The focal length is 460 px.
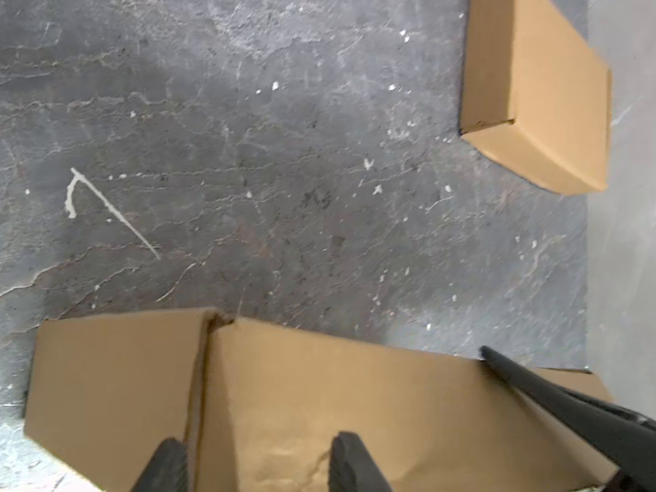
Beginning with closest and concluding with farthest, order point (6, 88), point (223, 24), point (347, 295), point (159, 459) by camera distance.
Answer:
point (159, 459), point (6, 88), point (223, 24), point (347, 295)

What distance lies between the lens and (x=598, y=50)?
2.639 feet

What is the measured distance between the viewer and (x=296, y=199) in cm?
34.2

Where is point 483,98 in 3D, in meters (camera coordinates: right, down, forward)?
(0.153, -0.142, 0.481)

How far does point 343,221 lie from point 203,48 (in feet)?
0.55

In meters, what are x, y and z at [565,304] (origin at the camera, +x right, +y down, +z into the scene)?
(0.325, 0.072, 0.711)

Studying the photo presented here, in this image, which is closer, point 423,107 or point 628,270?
point 423,107

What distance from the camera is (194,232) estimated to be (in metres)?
0.28

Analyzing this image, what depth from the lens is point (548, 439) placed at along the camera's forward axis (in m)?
0.21

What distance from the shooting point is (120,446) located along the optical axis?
141 mm

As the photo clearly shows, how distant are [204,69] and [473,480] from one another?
0.811 ft

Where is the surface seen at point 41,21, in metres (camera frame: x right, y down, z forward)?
(-0.149, -0.109, 0.211)

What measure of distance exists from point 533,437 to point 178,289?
0.630ft

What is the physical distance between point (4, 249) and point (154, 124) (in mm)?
104

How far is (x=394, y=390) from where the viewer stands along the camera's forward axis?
15.6 centimetres

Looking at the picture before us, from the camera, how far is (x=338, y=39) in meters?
0.37

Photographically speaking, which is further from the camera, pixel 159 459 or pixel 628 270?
pixel 628 270

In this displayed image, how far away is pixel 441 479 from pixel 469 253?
1.275 ft

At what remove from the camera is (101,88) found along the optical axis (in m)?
0.23

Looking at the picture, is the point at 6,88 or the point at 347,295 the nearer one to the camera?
the point at 6,88

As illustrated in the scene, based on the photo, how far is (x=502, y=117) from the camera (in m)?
0.47

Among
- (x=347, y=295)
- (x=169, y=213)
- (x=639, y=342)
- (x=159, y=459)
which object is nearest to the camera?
(x=159, y=459)

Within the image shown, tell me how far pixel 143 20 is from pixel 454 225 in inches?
14.14
